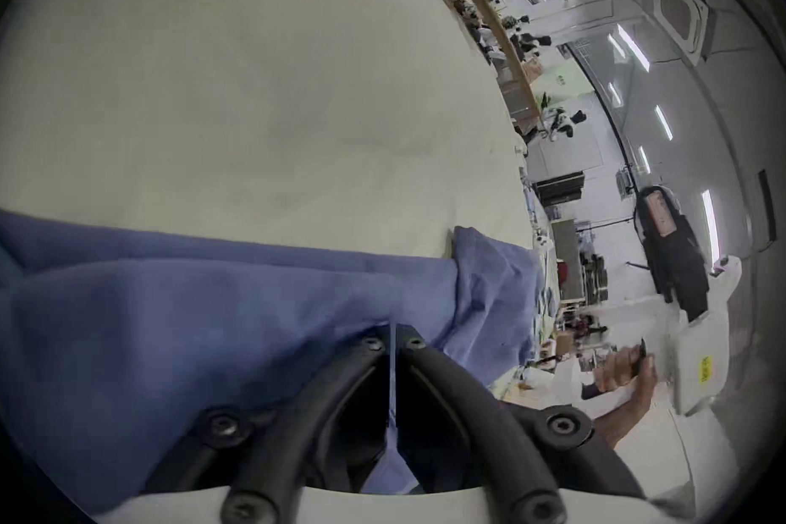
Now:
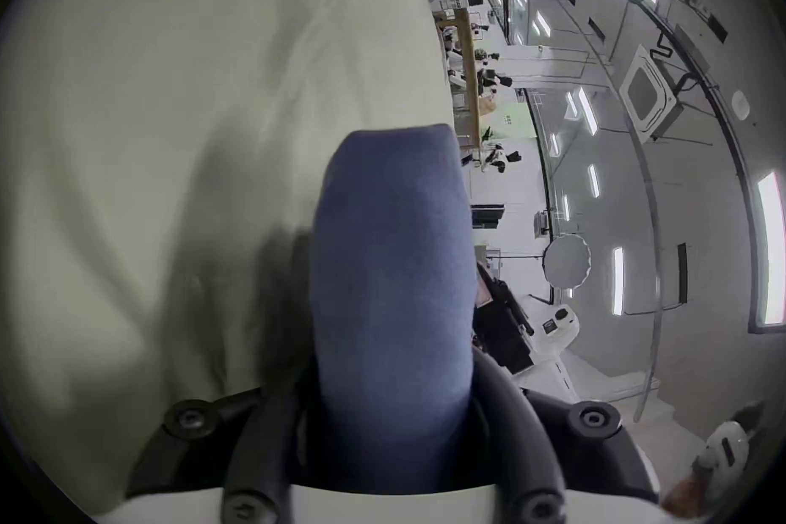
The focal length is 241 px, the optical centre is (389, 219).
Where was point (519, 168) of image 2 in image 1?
[587, 127]
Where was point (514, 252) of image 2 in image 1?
[603, 220]
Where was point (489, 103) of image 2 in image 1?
[535, 67]
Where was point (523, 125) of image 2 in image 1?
[578, 82]
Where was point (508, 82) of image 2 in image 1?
[548, 41]
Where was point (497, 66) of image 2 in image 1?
[531, 28]
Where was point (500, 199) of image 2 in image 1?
[578, 165]
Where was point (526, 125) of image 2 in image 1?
[580, 81]
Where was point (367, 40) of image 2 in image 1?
[298, 19]
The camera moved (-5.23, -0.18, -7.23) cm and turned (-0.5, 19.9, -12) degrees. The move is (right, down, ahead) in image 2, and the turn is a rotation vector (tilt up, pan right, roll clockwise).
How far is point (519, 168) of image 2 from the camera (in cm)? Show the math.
Match in image 1: (587, 127)
Lens distortion: too large to triangulate
Depth by eye ≈ 564.0 cm
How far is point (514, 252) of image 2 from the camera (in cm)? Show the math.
Match in image 1: (603, 220)
Lens distortion: too large to triangulate
Depth by eye ≈ 581.7 cm
